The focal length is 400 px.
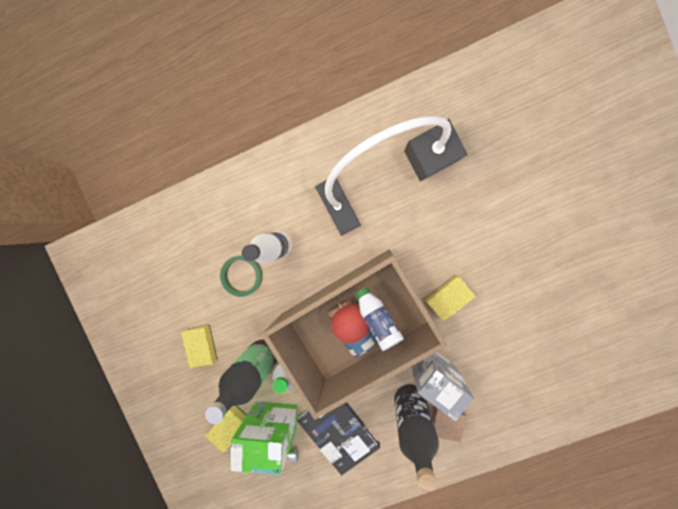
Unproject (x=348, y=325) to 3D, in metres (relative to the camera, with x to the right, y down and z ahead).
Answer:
(0.018, 0.139, 0.789)

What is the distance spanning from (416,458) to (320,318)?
36.7cm

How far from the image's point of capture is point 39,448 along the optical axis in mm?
780

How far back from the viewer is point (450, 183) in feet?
2.926

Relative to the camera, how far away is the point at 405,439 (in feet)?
2.448

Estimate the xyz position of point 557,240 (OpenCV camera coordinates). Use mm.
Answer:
(484, -32, 883)

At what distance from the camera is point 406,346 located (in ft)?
2.797

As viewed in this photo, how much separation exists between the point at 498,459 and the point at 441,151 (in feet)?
2.381

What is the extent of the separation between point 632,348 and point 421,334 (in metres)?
0.480

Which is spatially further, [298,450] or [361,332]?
[298,450]

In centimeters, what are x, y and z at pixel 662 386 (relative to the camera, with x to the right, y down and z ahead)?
(72.4, 29.5, 89.3)

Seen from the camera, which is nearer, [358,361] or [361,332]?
[361,332]

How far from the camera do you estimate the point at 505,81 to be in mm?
863

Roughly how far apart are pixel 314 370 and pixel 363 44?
4.097 ft

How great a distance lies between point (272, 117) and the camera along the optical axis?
1.588 metres

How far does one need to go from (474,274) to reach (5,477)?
3.219 ft

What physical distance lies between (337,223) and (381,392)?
0.417 meters

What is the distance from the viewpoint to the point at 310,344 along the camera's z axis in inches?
37.40

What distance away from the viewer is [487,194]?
88.7cm

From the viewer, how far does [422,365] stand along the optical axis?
85.4cm
